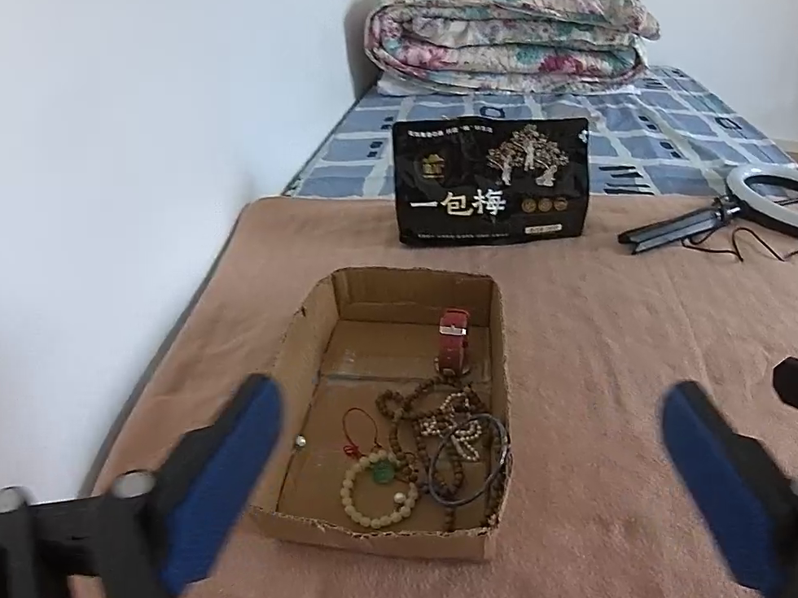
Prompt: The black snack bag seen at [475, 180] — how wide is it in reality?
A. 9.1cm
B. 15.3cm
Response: B.

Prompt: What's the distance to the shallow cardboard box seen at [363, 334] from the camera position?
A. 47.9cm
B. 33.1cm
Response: A.

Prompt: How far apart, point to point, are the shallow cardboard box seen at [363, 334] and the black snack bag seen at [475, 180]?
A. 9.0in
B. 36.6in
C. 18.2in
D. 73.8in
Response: A.

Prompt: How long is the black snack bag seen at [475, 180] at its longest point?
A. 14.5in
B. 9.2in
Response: B.

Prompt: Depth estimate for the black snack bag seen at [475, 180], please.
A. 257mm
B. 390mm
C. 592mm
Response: C.

